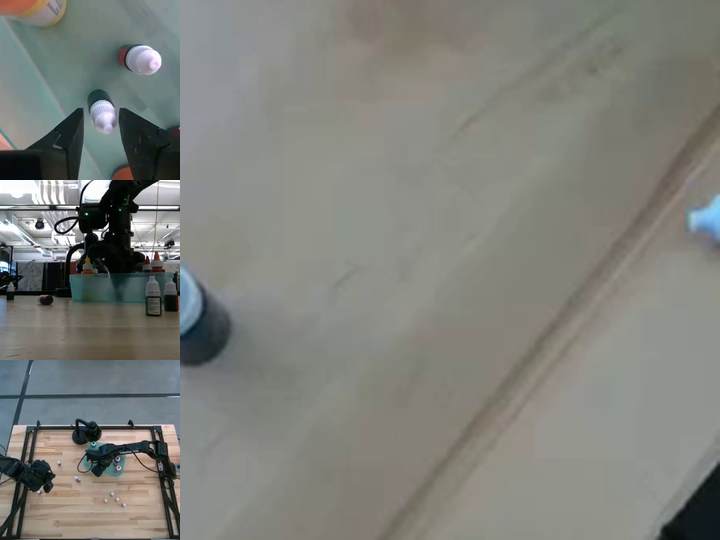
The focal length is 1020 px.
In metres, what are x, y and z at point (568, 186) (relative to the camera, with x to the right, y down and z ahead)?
(0.035, -0.025, 0.305)

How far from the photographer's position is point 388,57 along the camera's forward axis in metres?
0.322

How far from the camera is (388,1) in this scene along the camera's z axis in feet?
1.079

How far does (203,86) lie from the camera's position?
322 millimetres

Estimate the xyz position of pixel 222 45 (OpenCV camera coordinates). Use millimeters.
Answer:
(-63, -65, 326)

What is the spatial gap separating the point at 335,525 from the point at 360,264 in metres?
0.071

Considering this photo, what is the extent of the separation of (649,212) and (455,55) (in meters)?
0.077

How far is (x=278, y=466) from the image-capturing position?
28.4 cm

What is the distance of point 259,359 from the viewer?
0.294 meters

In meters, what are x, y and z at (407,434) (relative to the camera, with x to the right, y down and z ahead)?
(-0.010, 0.044, 0.284)

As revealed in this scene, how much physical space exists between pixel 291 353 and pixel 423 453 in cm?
4.5

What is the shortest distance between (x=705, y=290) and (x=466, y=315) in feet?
0.224

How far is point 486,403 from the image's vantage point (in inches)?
11.22

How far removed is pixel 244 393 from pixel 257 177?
6.2 cm

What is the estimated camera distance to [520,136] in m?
0.311

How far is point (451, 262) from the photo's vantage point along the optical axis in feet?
0.981

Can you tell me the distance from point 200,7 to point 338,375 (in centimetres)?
12.0

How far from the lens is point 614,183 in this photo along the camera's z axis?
0.998 ft
